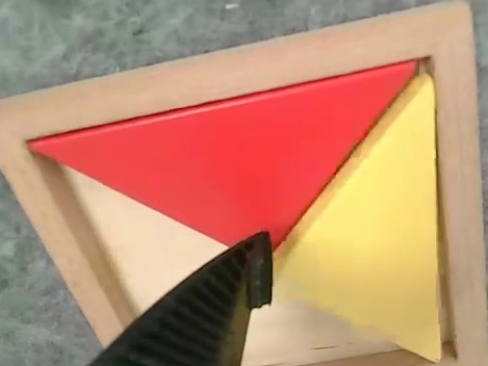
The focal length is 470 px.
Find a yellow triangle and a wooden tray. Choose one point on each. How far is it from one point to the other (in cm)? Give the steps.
Yellow triangle: at (359, 257), depth: about 14.3 cm
Wooden tray: at (102, 239), depth: about 14.6 cm
Difference across the image: about 8.0 cm
Depth difference = 14.6 - 14.3 = 0.3 cm
Straight-line distance = sqrt(difference across the image^2 + depth difference^2) = sqrt(8.0^2 + 0.3^2) = 8.0 cm
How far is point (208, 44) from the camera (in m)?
0.124
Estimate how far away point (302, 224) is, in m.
0.141
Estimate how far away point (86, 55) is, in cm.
12.4
